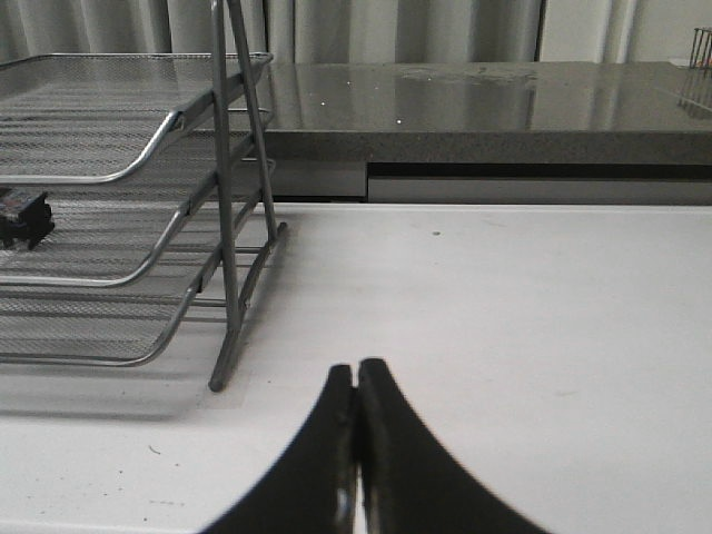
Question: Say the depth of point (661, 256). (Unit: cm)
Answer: 56.7

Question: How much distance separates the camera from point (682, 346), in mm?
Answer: 432

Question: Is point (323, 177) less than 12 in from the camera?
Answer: No

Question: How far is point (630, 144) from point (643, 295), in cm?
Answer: 22.7

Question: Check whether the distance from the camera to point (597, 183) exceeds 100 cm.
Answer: No

